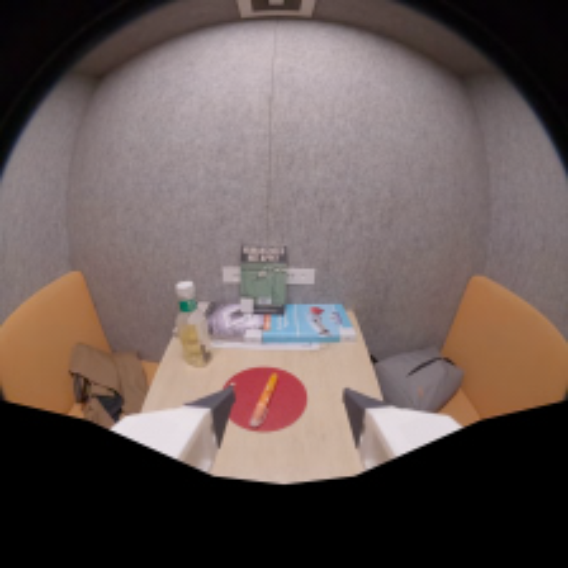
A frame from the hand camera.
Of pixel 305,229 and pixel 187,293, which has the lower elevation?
pixel 187,293
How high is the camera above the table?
~367 millimeters
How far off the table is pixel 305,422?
~0 millimeters
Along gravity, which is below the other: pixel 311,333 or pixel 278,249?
pixel 311,333
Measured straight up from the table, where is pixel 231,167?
~467 millimeters
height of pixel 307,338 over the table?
~17 millimeters
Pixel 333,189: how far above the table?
~402 millimeters
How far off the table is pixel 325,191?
~393 millimeters
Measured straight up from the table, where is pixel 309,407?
~0 millimeters
